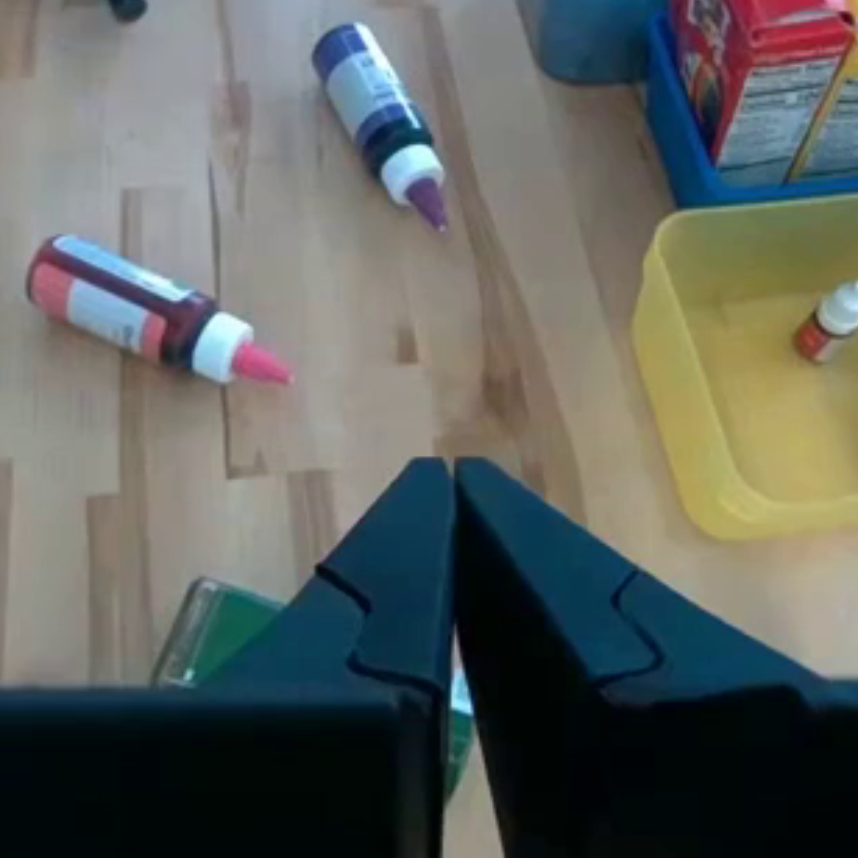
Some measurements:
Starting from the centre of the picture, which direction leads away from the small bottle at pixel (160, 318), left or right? right
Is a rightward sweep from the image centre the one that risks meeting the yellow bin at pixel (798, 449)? yes
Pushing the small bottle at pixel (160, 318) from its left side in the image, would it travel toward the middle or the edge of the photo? the middle
